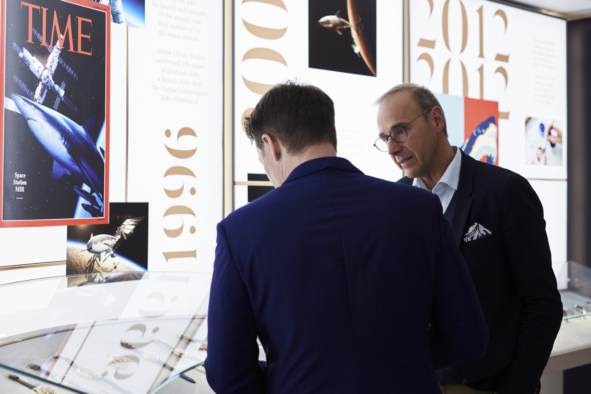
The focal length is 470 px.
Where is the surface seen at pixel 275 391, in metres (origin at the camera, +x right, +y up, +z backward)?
(-0.04, -0.38, -0.92)

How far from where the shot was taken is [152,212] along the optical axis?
259 cm

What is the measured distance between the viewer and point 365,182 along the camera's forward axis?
0.94 metres

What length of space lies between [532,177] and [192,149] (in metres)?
3.13

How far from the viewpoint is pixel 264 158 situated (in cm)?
108

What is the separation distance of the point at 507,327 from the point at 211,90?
2082 millimetres

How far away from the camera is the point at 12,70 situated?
2.14 metres

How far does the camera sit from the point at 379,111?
66.2 inches

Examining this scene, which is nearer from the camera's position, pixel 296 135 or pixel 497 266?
pixel 296 135

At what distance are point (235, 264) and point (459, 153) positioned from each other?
980 mm

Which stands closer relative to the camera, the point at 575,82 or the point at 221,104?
the point at 221,104

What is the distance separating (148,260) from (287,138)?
71.6 inches

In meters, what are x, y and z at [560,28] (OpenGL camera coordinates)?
(2.51, 1.60, -4.44)

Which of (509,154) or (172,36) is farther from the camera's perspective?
(509,154)

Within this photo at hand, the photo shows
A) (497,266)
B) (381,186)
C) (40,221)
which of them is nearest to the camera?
(381,186)

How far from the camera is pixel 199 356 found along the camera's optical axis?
1.22 m

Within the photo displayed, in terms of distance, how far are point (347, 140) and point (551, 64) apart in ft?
8.02

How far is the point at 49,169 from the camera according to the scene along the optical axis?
224 centimetres

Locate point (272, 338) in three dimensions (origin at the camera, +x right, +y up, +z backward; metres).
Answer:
(-0.04, -0.27, -0.91)

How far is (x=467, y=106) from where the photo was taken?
3.87 metres

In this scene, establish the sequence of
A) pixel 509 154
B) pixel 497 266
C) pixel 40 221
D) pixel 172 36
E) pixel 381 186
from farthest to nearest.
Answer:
pixel 509 154, pixel 172 36, pixel 40 221, pixel 497 266, pixel 381 186

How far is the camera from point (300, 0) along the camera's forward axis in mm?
3136

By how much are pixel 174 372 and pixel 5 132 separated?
1617 mm
